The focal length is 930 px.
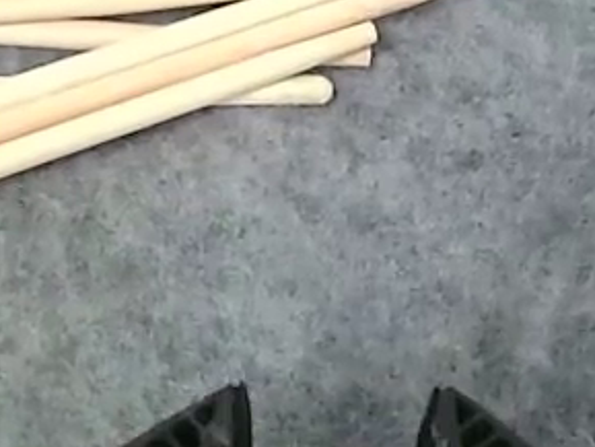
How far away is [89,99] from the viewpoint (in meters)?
0.170

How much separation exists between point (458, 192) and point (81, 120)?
0.070m

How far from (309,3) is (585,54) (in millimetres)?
56

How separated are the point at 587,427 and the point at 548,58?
0.238 feet

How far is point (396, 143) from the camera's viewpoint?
0.578ft

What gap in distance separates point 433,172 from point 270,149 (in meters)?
0.031

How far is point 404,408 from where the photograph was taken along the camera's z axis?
0.157 m

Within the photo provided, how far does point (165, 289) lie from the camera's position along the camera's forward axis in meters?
0.163

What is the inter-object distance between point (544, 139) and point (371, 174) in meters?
0.035

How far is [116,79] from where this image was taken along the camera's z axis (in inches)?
6.77

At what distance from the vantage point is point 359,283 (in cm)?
16.6

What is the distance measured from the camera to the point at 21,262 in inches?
6.39

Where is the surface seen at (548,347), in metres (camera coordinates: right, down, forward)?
(0.045, 0.022, 0.163)

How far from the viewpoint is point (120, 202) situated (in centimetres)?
16.8

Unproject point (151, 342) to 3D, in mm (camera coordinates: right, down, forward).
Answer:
(-25, 21, 159)

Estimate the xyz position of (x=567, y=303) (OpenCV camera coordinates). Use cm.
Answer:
(4.9, 1.5, 16.6)

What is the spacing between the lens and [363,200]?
172mm
